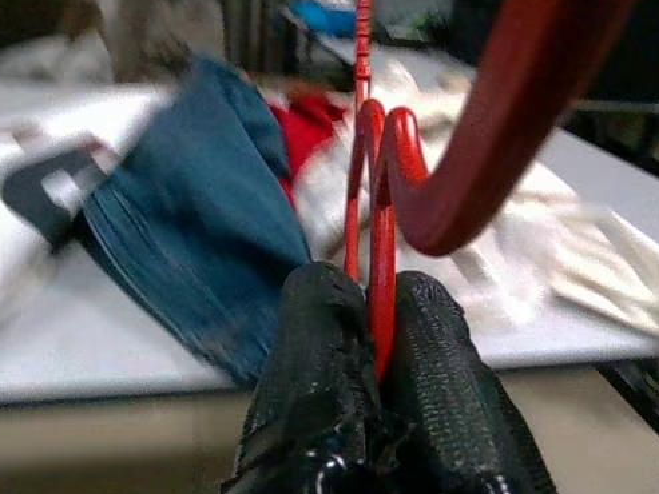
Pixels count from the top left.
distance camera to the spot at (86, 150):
39.7cm.
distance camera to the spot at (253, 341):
31.1cm.
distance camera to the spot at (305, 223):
36.4cm.
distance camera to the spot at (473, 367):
6.8cm.
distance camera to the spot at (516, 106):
4.4cm.
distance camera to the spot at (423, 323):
7.3cm.
